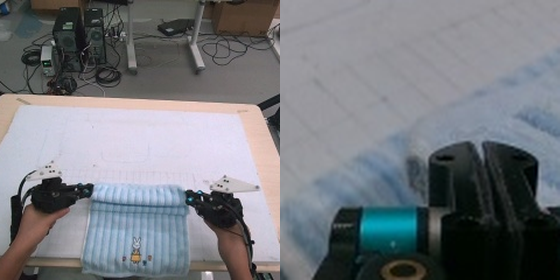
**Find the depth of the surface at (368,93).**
9.2 inches

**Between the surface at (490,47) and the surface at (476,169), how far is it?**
7.9 inches

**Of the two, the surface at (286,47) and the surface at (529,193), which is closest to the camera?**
the surface at (529,193)

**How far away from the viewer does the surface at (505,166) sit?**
4.0 inches

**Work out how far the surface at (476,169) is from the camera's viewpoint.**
4.1 inches

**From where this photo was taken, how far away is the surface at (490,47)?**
11.6 inches

